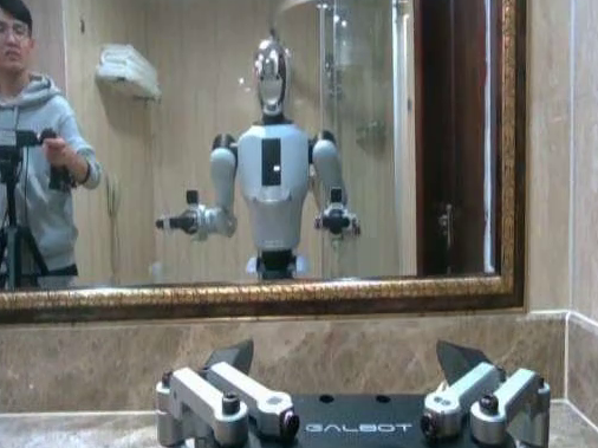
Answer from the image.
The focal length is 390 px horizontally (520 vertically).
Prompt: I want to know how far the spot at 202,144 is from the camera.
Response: About 297.7 cm.

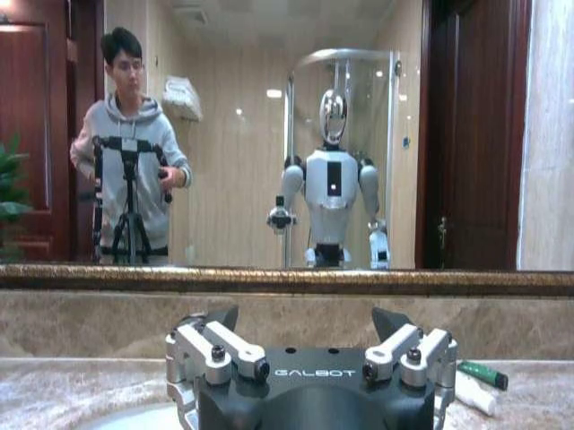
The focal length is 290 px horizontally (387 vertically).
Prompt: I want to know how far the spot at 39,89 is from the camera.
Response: About 183.4 cm.

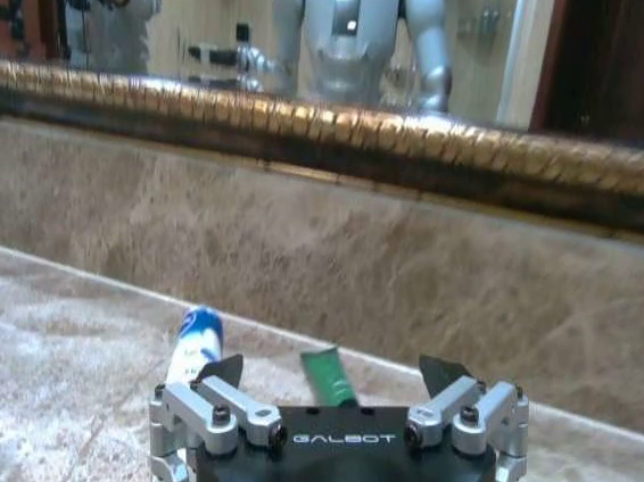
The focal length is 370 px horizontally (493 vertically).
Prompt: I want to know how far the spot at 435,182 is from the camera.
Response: About 32.7 cm.

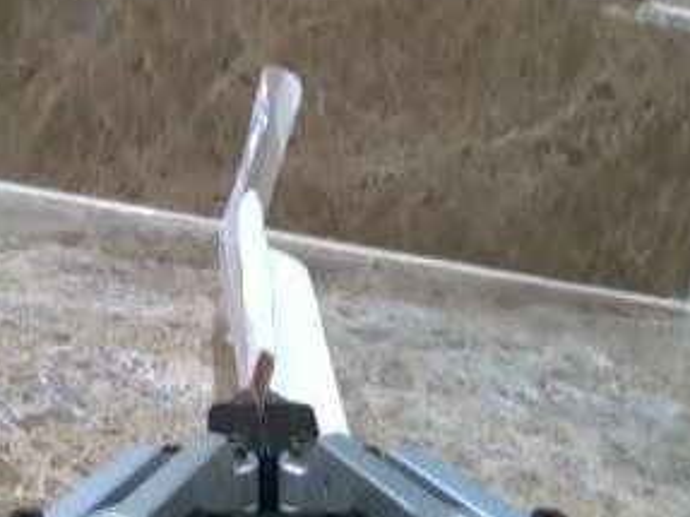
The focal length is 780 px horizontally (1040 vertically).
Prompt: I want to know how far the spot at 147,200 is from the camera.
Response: About 40.3 cm.

